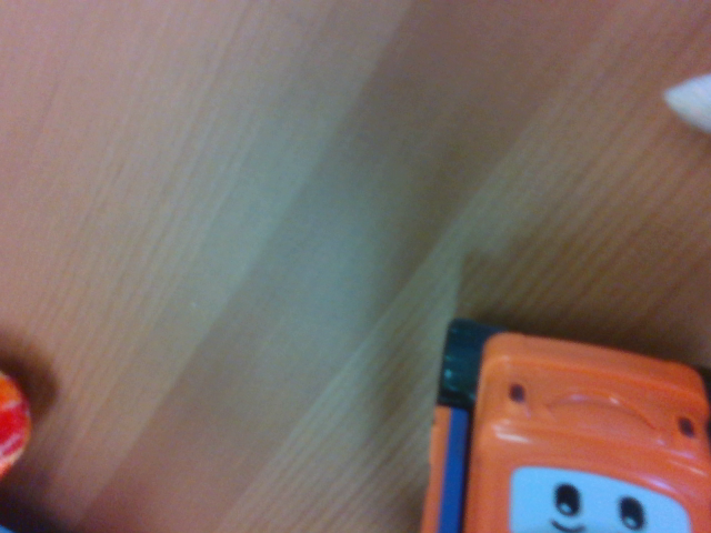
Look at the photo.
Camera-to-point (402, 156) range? 147 millimetres or so.
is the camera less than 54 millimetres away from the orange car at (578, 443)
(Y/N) N
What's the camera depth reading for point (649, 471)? Looks like 106 millimetres.
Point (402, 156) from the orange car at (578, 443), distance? It comes to 70 millimetres.
